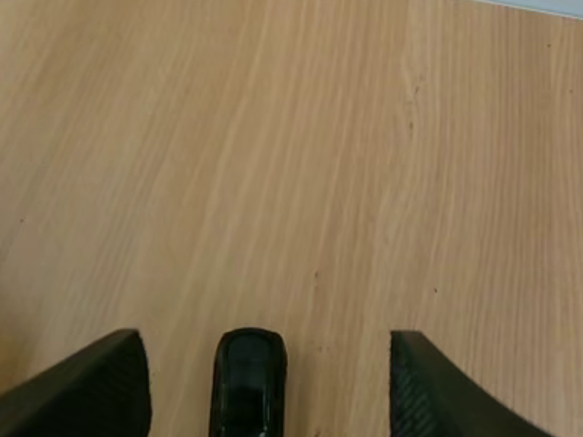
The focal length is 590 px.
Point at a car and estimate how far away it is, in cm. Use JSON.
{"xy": [245, 421], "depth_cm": 21.2}
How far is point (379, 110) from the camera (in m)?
0.304
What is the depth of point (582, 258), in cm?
27.4
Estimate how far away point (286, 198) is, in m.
0.277
